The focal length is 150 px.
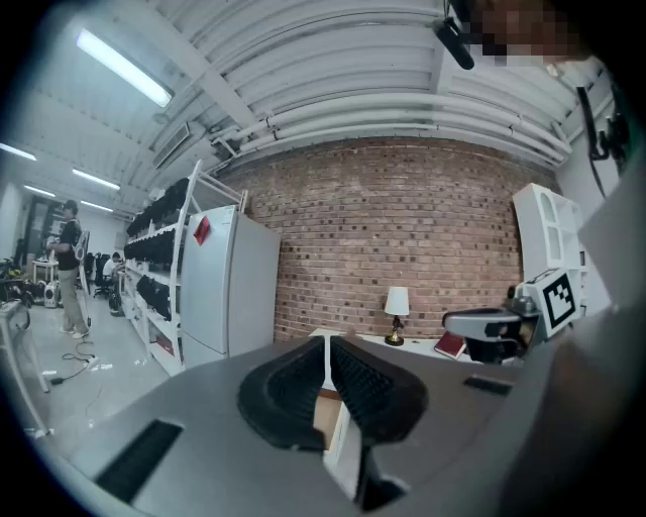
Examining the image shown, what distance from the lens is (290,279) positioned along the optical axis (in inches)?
50.69

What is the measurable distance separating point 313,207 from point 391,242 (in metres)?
0.726

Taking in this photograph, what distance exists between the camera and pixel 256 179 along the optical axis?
5.206ft

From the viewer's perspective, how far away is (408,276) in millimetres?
1029

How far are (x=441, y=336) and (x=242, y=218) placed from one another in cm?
159.0

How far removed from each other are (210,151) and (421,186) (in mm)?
2440

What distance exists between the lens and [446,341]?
671 mm

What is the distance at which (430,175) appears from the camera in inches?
41.47

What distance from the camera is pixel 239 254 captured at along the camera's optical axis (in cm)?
83.8

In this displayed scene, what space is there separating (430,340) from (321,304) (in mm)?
863

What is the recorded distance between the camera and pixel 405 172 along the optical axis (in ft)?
3.675

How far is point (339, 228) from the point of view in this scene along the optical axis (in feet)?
4.004

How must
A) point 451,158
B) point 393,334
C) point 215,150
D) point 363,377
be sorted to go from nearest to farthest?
point 363,377 → point 393,334 → point 451,158 → point 215,150

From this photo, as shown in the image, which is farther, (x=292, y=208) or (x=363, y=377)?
(x=292, y=208)

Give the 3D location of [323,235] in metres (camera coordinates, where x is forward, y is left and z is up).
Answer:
(1.251, 0.024, 0.195)

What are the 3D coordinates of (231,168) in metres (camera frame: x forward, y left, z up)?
(1.797, 1.368, 1.319)

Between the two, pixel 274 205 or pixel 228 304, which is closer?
pixel 228 304

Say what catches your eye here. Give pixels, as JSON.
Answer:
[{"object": "drawer", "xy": [327, 412]}]
